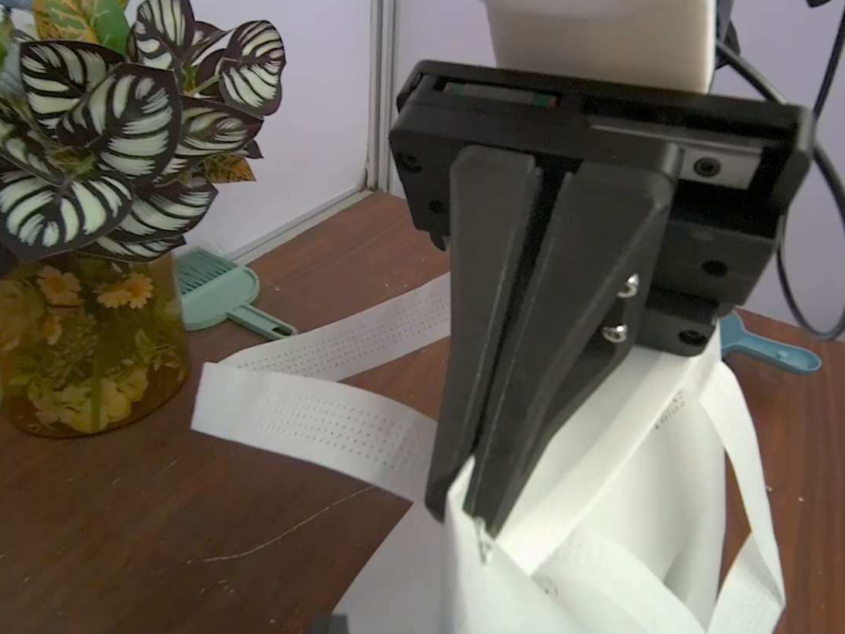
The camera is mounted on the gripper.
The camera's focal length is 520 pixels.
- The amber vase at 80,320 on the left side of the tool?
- yes
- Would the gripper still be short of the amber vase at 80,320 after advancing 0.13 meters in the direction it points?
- yes
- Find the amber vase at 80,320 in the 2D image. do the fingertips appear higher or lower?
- lower
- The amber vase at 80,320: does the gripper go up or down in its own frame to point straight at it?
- down
